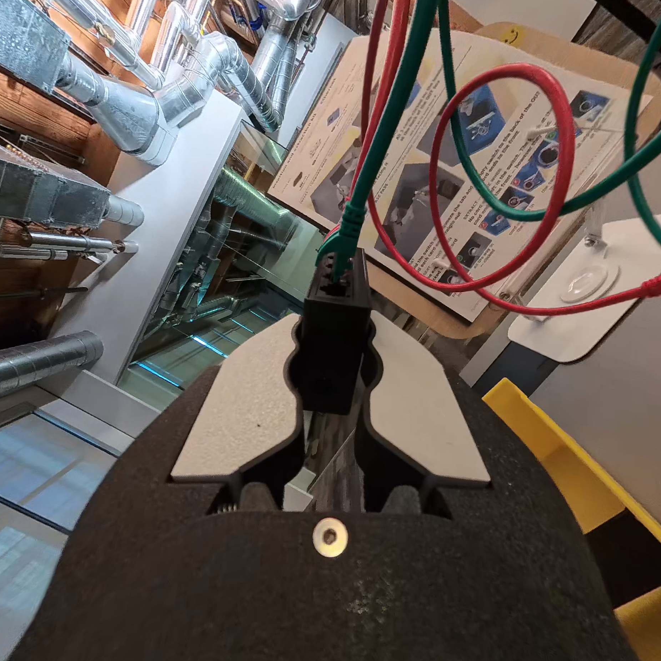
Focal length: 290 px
How far off is the switch at x=334, y=326 from whoever took this picture?
a) 0.15 metres
b) 0.11 metres
c) 0.21 metres
d) 0.07 metres
b
Does pixel x=14, y=405 or the printed instruction board at x=418, y=148 sit farther from the camera?
a) the printed instruction board at x=418, y=148
b) pixel x=14, y=405
b
Is pixel x=33, y=191 at a shallower depth than pixel x=372, y=490?
a) No
b) Yes
a
